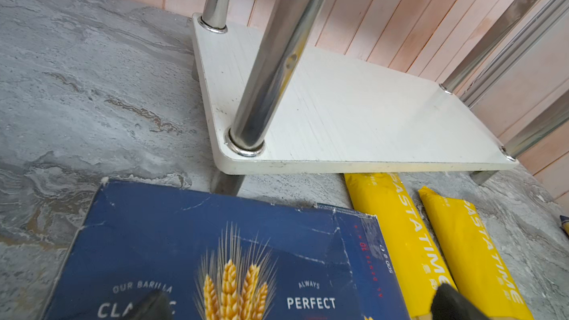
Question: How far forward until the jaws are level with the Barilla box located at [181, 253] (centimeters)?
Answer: 2.9 cm.

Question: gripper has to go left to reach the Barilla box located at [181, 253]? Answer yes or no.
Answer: Yes.

